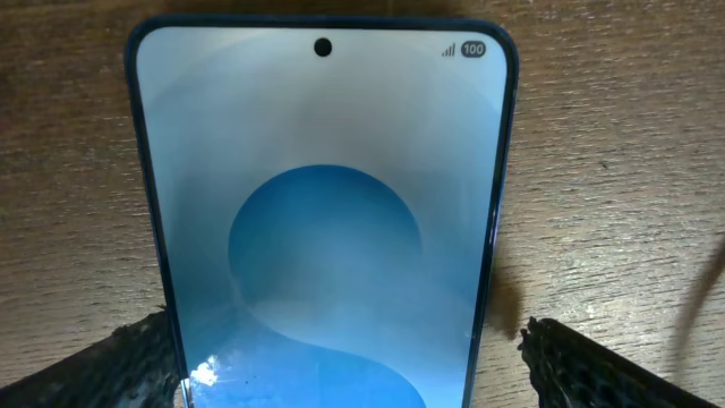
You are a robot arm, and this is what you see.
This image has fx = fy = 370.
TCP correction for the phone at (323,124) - left 0.7 cm, then up 5.4 cm
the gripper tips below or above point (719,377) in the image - above
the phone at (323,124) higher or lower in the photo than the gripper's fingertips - higher
